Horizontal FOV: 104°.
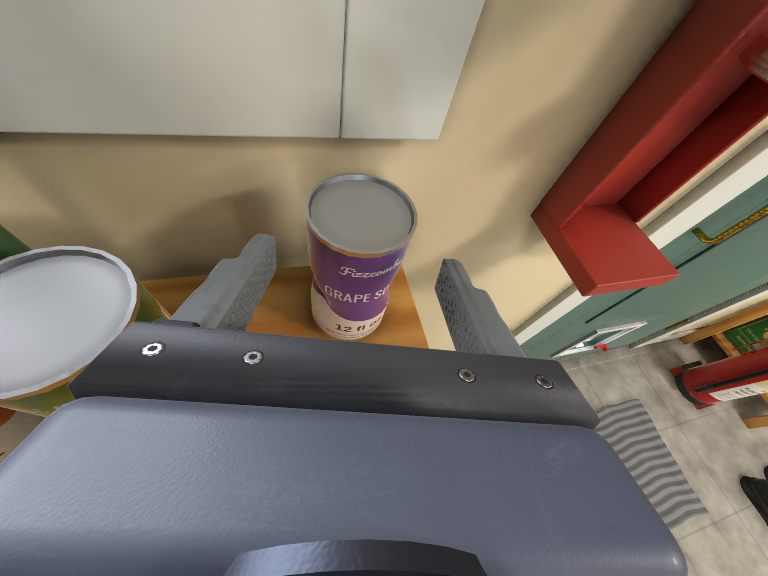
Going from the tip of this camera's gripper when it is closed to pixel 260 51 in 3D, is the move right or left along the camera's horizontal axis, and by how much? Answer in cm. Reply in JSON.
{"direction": "left", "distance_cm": 4.7}

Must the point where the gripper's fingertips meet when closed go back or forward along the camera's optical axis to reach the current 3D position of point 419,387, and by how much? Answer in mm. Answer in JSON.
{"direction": "back", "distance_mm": 94}

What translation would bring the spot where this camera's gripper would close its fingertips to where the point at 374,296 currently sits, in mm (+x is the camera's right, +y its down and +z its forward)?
(6, 19, 41)

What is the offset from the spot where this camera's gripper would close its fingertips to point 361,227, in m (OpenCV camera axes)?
(0.000, -0.021, 0.011)

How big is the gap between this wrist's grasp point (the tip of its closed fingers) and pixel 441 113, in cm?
11.7

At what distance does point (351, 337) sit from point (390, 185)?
12.7 cm

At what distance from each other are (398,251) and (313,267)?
5.9 centimetres

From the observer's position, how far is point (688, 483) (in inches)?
44.56

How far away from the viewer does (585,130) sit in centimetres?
26.1

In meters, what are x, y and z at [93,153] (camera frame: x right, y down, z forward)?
(-0.177, -0.082, 0.185)

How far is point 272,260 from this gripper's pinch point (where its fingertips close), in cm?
4.4

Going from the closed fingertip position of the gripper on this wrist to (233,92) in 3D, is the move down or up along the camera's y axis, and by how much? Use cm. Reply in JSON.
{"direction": "up", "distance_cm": 9.0}

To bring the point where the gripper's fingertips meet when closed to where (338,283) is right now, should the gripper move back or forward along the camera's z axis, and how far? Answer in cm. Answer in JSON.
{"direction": "forward", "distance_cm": 2.5}

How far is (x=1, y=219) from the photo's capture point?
0.21 m

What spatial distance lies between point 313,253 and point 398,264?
5.2 cm

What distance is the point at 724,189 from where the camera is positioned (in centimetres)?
37.0

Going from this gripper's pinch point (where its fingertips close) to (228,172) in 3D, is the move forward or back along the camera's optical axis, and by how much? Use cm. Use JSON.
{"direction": "forward", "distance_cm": 5.4}

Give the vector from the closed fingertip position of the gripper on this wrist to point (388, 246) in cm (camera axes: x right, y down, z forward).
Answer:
(1.5, -1.0, 0.6)

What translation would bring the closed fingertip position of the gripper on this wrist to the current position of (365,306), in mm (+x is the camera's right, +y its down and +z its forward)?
(0, 26, 49)

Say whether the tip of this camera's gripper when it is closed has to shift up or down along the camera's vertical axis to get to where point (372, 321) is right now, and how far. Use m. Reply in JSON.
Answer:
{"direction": "down", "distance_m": 0.040}
